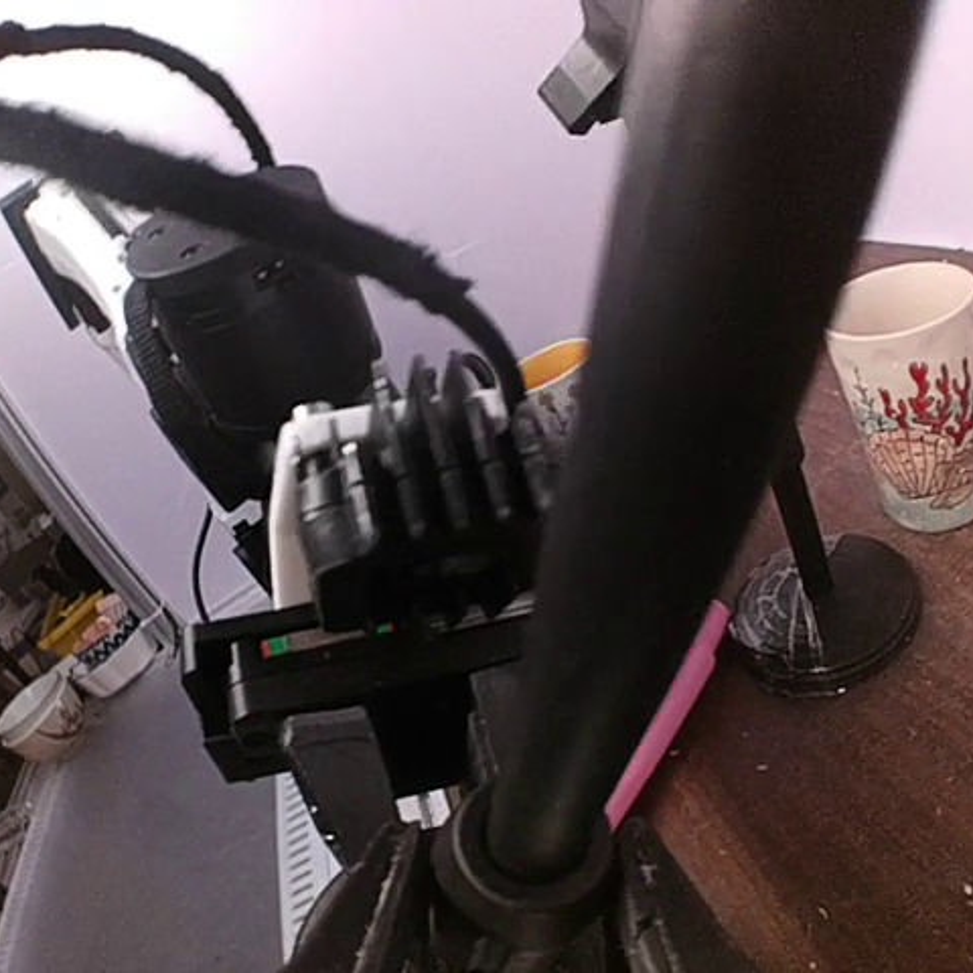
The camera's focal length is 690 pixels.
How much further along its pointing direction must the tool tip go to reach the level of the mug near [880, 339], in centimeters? 23.8
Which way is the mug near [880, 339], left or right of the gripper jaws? right
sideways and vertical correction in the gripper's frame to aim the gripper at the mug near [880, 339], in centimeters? 18.1 to the right / 3.2 up
